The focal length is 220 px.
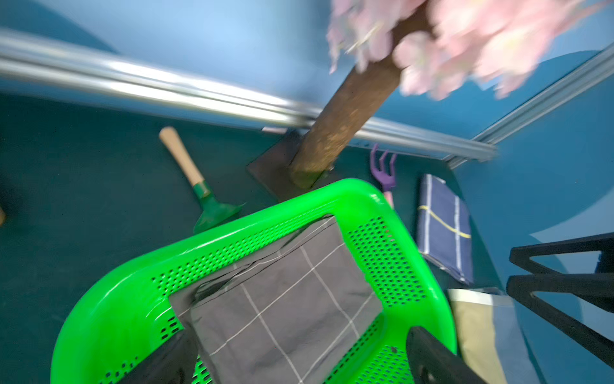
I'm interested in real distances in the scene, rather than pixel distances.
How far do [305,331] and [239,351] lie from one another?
7.9 centimetres

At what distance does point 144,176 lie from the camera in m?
0.278

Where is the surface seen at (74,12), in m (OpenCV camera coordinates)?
(-0.244, -0.177, 0.228)

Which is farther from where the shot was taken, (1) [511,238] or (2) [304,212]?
(1) [511,238]

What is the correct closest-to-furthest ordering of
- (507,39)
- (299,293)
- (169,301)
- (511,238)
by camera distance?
(507,39)
(169,301)
(299,293)
(511,238)

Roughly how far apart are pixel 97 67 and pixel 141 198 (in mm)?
144

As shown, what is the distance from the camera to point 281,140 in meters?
0.389

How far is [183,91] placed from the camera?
28.0cm

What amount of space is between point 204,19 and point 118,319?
298mm

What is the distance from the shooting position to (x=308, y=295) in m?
0.284

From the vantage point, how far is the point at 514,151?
0.552 meters

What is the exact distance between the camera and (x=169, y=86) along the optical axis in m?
0.272

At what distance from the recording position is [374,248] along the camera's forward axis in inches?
13.58

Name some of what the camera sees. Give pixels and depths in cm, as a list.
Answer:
- pillowcase [281,310]: 26.3 cm

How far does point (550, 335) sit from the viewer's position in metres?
0.463

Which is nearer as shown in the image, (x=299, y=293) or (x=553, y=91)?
(x=299, y=293)

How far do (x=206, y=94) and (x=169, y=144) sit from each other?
8.1cm

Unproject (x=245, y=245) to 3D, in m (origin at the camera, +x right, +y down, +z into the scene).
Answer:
(-0.069, 0.057, 0.242)
